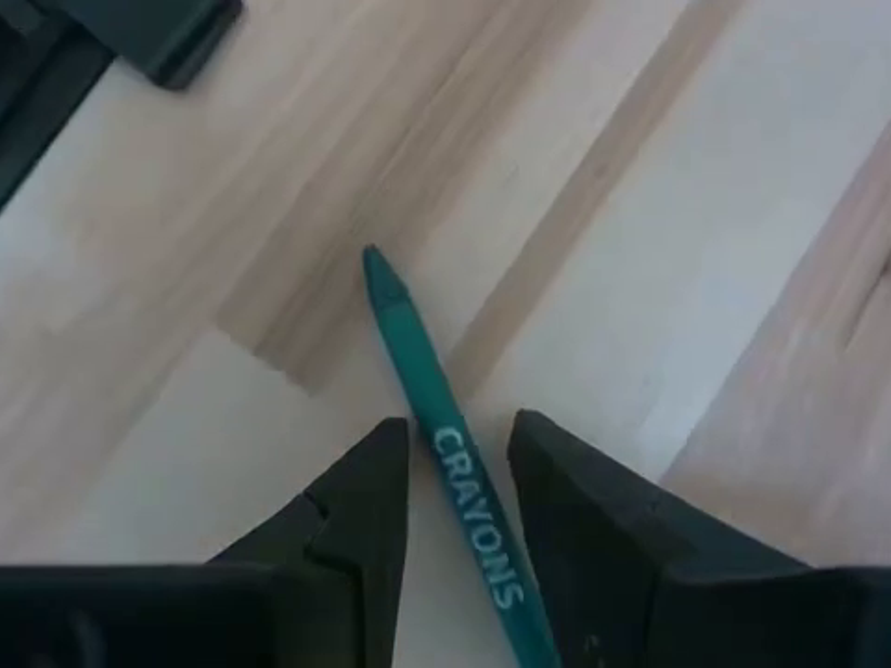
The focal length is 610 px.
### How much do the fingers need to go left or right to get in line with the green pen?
right: 0.001m

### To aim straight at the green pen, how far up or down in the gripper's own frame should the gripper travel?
down: 0.008m

